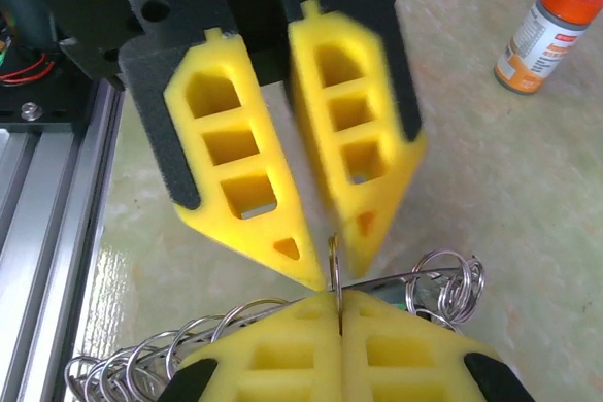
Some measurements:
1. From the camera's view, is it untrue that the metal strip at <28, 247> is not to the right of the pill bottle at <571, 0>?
no
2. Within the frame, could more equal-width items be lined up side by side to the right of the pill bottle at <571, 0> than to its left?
no
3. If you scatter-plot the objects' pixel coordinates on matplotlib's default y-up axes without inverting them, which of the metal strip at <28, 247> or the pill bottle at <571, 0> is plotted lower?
the pill bottle
